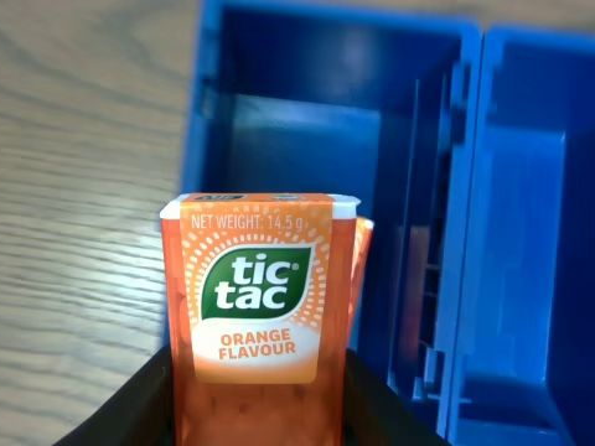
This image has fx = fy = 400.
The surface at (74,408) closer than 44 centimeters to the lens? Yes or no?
yes
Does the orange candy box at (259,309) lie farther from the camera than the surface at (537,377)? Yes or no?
no
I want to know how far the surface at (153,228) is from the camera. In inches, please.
8.4 inches
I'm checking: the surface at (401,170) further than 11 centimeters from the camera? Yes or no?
yes
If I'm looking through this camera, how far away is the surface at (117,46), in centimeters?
21.6 centimeters
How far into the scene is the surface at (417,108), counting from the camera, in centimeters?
18.6 centimeters
